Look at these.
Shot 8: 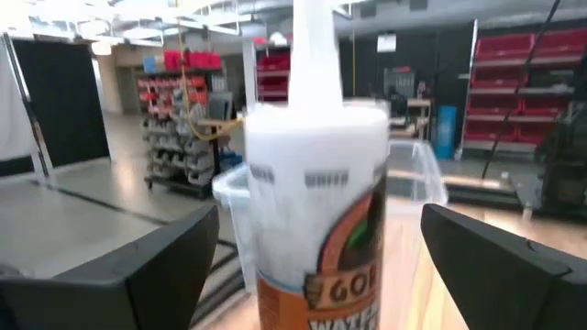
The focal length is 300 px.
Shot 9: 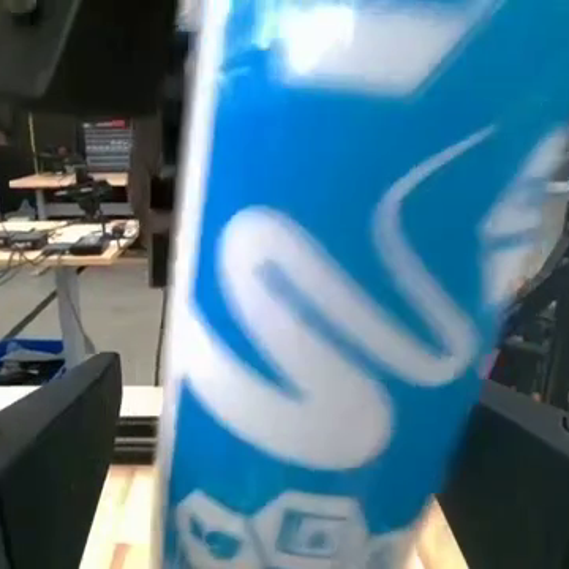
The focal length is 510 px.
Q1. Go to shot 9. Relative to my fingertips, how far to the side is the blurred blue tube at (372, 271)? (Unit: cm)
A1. 0.6 centimetres to the right

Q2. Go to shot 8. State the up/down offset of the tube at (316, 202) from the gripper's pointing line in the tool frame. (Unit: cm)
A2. 1.7 centimetres up

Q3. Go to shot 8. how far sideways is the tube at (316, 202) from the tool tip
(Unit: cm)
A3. 0.4 centimetres to the left

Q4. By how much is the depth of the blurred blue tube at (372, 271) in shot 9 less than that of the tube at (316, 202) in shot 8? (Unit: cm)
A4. 3.2 centimetres

